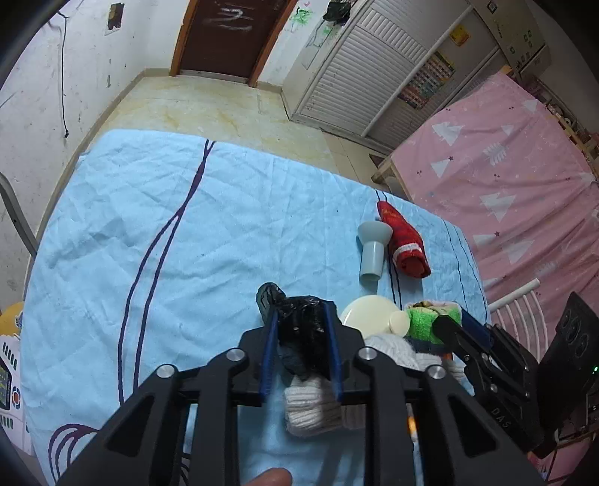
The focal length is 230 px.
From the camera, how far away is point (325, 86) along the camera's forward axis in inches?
57.72

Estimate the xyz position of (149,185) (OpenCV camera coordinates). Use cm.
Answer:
(-11.6, -5.3, 14.3)

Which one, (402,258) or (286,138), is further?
(286,138)

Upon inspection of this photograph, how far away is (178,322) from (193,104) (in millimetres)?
1869

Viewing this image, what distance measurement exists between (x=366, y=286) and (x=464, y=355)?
0.104 meters

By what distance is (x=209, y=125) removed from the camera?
4.279 ft

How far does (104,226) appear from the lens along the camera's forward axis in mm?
114

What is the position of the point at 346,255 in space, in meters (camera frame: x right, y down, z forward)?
(0.041, 0.000, 0.201)

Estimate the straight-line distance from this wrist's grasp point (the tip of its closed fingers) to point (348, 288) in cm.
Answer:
6.8

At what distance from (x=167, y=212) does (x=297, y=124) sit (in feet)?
6.377

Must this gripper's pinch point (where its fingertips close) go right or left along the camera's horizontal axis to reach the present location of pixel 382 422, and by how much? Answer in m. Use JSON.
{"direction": "right", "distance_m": 0.022}

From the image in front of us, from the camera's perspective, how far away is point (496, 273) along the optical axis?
37.94 inches

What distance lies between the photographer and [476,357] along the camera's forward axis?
0.366ft

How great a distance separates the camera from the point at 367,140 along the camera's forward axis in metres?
2.048

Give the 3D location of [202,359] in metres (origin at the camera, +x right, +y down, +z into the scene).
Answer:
(-0.056, 0.060, 0.113)

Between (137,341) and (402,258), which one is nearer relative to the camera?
(137,341)

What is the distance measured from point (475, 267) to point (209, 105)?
190.6 cm

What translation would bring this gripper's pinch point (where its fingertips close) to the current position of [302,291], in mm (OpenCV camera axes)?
(1, -9, 34)

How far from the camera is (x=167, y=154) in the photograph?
0.533 ft

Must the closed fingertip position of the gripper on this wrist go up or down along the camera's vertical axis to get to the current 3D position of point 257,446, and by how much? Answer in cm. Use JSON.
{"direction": "down", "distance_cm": 7.8}

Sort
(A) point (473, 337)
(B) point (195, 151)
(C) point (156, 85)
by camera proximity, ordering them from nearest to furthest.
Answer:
(A) point (473, 337), (B) point (195, 151), (C) point (156, 85)

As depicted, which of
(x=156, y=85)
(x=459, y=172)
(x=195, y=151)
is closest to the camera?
(x=195, y=151)

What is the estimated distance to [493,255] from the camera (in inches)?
39.39

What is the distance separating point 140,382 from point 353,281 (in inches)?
6.85

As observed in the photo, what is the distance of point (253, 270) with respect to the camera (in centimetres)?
15.5

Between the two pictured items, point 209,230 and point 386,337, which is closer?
point 386,337

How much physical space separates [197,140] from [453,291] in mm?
360
